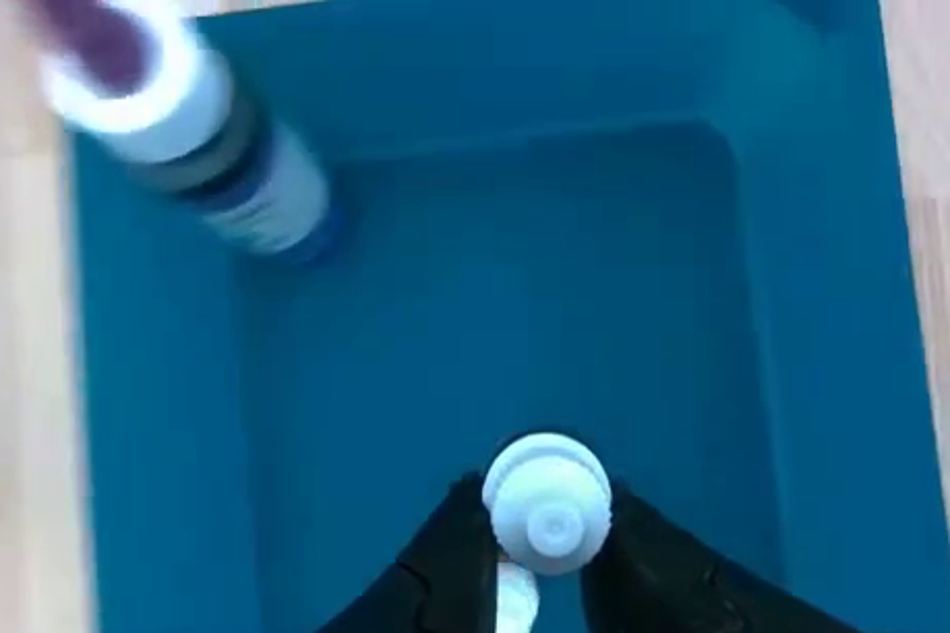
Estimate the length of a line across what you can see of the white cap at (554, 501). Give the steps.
Physical size: about 1.6 cm
Edges: (490, 521), (609, 485)
Apparent size = sqrt((609 - 490)^2 + (521 - 485)^2) = 124 px
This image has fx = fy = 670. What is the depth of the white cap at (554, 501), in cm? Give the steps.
Depth = focal length * physical size / apparent size = 670 * 1.6 / 124 = 8.6 cm
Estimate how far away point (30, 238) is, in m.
0.231
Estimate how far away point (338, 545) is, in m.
0.215
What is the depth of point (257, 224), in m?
0.176
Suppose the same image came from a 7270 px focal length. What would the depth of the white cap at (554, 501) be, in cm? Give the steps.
Depth = focal length * physical size / apparent size = 7270 * 1.6 / 124 = 93.8 cm
